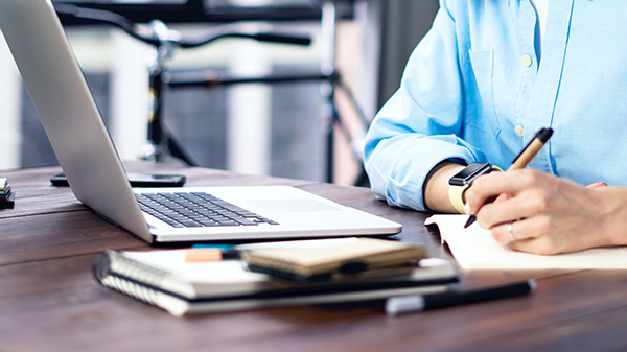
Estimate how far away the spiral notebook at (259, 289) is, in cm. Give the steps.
Edges: (98, 280), (459, 280)
Real size ~ 27.7 cm
Size in the image = 459 - 98 = 361 px
Focal length ~ 1650 px
Depth = focal length * real size / size in the image = 1650 * 27.7 / 361 = 126.6 cm
